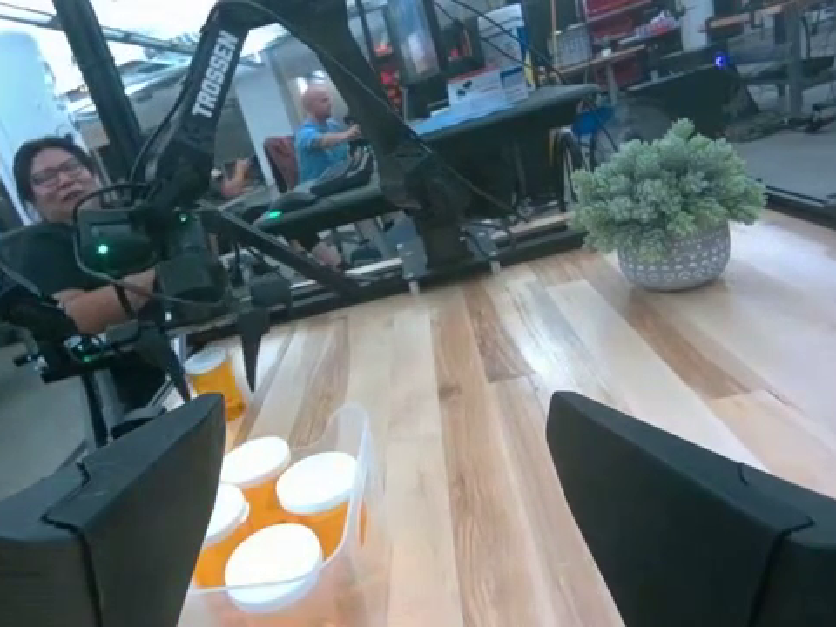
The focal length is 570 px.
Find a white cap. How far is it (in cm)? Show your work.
Location: (272, 568)
Opposite edges: (229, 590), (319, 545)
Apparent size = sqrt((319 - 229)^2 + (590 - 545)^2) = 101 px
Real size ≈ 4.4 cm
Depth = focal length * real size / apparent size = 570 * 4.4 / 101 = 24.8 cm
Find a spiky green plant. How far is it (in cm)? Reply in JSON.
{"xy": [674, 185], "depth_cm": 45.2}
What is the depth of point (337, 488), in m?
0.290
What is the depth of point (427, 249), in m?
0.752
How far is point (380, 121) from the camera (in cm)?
66.0
